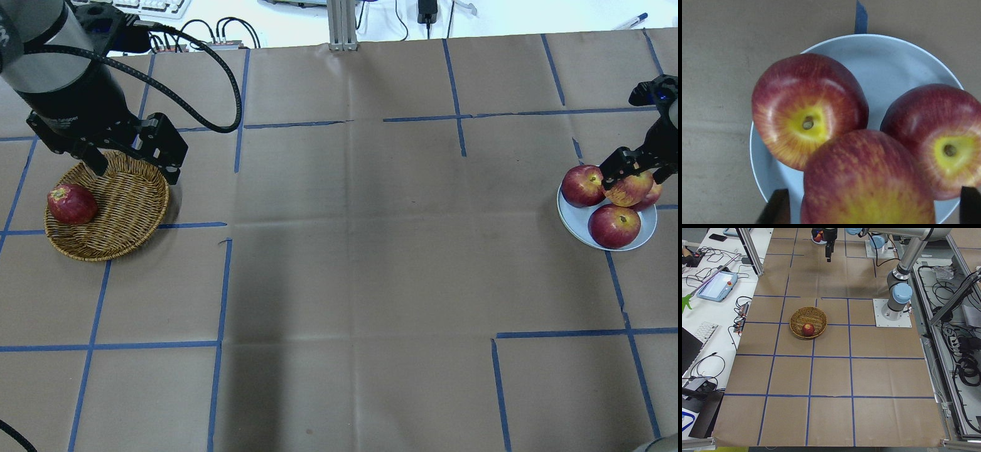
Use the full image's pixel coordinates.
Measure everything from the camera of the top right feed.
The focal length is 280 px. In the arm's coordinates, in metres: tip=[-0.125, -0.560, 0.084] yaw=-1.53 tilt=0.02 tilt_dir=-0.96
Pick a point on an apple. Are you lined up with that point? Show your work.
Apple: at (868, 190)
Where the gripper would land: (865, 151)
Offset right in the picture: about -0.005 m
Offset up in the picture: about 0.022 m (as if seen from straight overhead; perspective puts the point's pixel below the landing spot)
Picture right, in the arm's axes = (cos(yaw), sin(yaw)) = (cos(-1.53), sin(-1.53)) = (0.041, -0.999)
Picture up, in the arm's axes = (-sin(yaw), cos(yaw)) = (0.999, 0.041)
Move = offset right * picture right + offset up * picture up = -0.005 * (0.041, -0.999) + 0.022 * (0.999, 0.041) = (0.022, 0.006) m
Target = tip + move = (-0.125, -0.560) + (0.022, 0.006) = (-0.103, -0.554) m
Length of the move = sqrt(0.022^2 + 0.006^2) = 0.023 m
Lined up (within 0.02 m)? 0.023 >= 0.02, so no
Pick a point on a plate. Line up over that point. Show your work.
Plate: at (899, 64)
Where the gripper would land: (865, 151)
Offset right in the picture: about 0.027 m
Offset up in the picture: about 0.076 m
Picture right, in the arm's axes = (cos(yaw), sin(yaw)) = (cos(-1.53), sin(-1.53)) = (0.041, -0.999)
Picture up, in the arm's axes = (-sin(yaw), cos(yaw)) = (0.999, 0.041)
Move = offset right * picture right + offset up * picture up = 0.027 * (0.041, -0.999) + 0.076 * (0.999, 0.041) = (0.077, -0.024) m
Target = tip + move = (-0.125, -0.560) + (0.077, -0.024) = (-0.048, -0.584) m
Length of the move = sqrt(0.077^2 + (-0.024)^2) = 0.081 m
Lined up before the move (within 0.02 m)? 0.081 >= 0.02, so no
